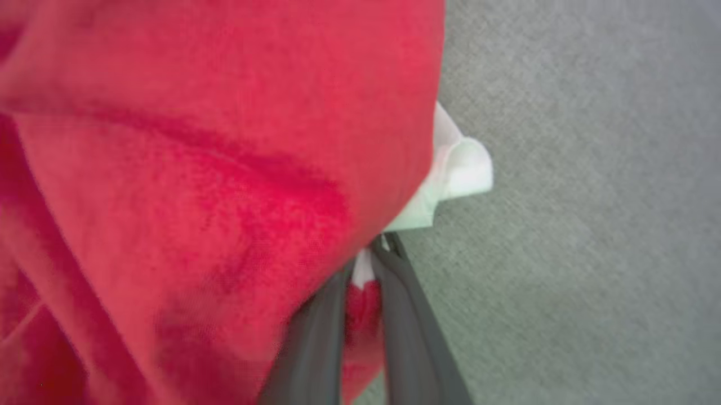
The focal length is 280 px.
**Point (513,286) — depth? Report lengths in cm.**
Looking through the camera, point (513,286) is about 11 centimetres away.

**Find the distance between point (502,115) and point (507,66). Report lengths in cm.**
Between point (502,115) and point (507,66), the distance is 2 centimetres.

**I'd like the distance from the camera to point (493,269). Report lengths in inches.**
The camera sees point (493,269) at a depth of 4 inches.

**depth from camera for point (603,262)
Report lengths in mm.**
From the viewpoint of this photo, point (603,262) is 113 millimetres away.

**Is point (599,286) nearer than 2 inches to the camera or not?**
no

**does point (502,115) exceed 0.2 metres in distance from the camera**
no

